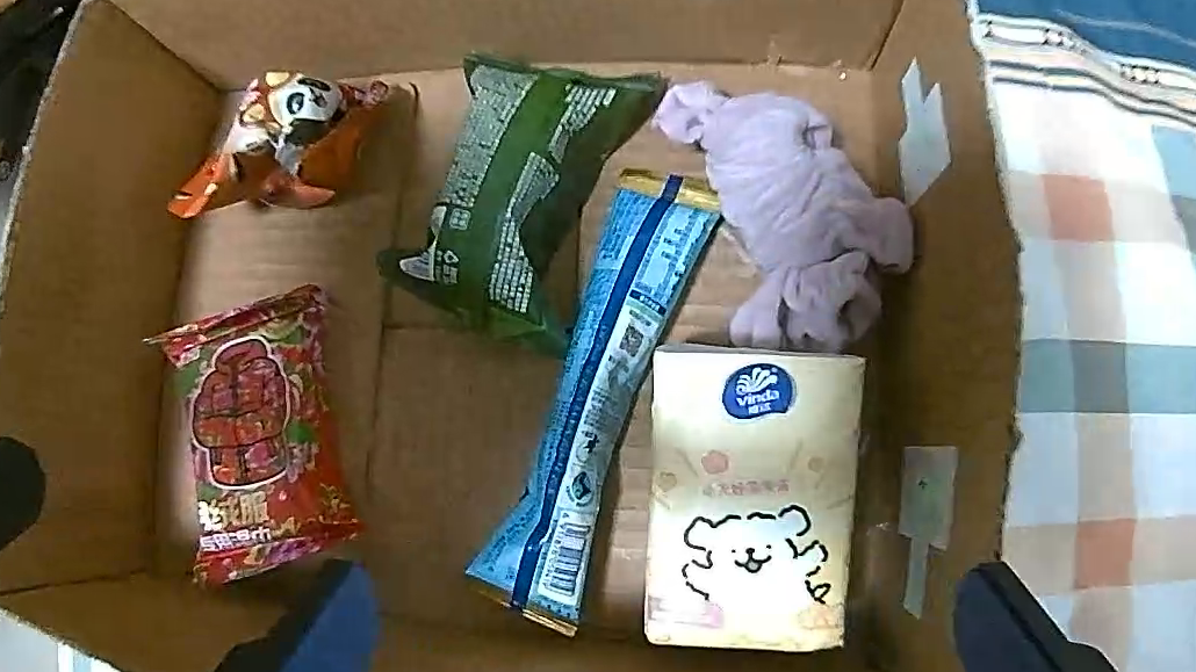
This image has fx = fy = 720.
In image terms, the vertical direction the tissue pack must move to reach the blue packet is up.
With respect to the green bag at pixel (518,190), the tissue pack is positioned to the right in the frame.
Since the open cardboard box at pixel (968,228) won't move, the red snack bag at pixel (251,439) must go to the right in the image to meet it.
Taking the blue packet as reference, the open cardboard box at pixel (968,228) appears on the right side in the photo.
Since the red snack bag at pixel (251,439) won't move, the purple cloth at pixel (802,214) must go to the left in the image to meet it.
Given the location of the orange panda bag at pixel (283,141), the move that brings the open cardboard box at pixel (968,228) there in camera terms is 226 millimeters left, 45 millimeters up and 47 millimeters forward.
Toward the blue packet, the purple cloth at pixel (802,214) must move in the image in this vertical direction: down.
